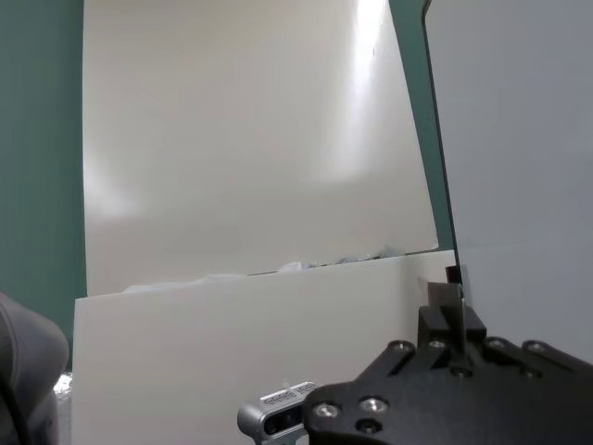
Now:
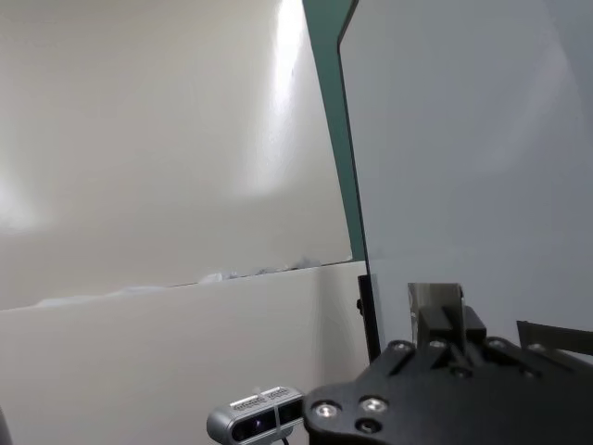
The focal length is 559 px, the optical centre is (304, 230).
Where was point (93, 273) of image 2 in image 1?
[177, 260]
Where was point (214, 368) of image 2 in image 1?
[295, 358]
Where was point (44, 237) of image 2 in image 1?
[132, 226]
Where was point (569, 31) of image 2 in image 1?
out of view
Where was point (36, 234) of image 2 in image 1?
[125, 222]
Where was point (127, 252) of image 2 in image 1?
[209, 240]
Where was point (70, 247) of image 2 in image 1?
[156, 236]
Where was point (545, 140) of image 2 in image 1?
out of view
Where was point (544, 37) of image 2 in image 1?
out of view
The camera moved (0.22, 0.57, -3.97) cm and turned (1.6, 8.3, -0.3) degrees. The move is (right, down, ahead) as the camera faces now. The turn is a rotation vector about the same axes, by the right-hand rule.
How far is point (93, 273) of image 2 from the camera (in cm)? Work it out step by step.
Match in image 1: (177, 260)
Lens distortion: small
With the camera's turn undone = (177, 260) rotated by (-1.6, -8.3, 0.3) degrees = (88, 277)
Disparity in x = 88 - 93 = -5 px, too small to triangulate
Depth ≈ 132.2 cm
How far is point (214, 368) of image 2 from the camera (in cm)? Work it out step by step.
Match in image 1: (295, 358)
Lens distortion: small
With the camera's turn undone = (295, 358) rotated by (-1.6, -8.3, 0.3) degrees = (212, 376)
Disparity in y = 376 - 368 = 8 px, too small to triangulate
Depth ≈ 111.6 cm
